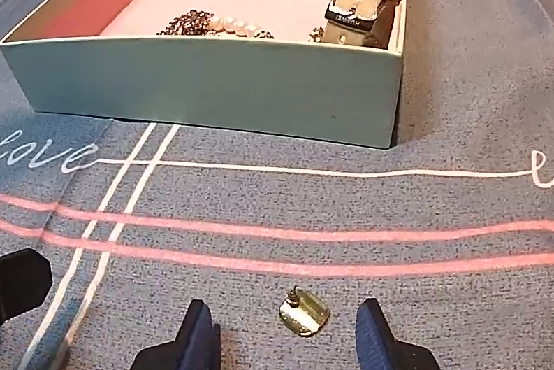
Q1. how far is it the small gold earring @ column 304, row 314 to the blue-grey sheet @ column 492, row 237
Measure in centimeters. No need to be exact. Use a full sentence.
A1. The blue-grey sheet @ column 492, row 237 lies at a distance from the small gold earring @ column 304, row 314 of about 7 centimeters.

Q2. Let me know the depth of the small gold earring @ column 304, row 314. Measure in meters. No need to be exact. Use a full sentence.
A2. From the viewpoint of this photo, the small gold earring @ column 304, row 314 is 0.13 meters away.

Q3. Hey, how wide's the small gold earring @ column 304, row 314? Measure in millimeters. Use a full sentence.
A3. The width across the small gold earring @ column 304, row 314 works out to 15 millimeters.

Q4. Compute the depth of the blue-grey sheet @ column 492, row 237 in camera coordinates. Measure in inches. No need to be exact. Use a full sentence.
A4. From the viewpoint of this photo, the blue-grey sheet @ column 492, row 237 is 5 inches away.

